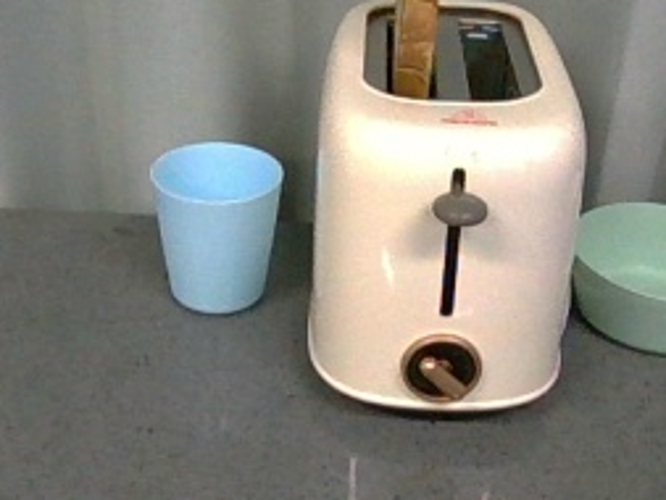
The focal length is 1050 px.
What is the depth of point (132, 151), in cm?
73.1
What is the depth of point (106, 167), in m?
0.75
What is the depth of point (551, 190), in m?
0.48
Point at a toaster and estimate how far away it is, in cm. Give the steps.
Position in the image: (451, 182)
Edges: (316, 192), (576, 212)
Size in pixels = √((576 - 316)² + (212 - 192)²) = 261 px
Real size ≈ 12.5 cm
Distance from the camera = focal length × real size / size in pixels = 1050 × 12.5 / 261 = 50.3 cm
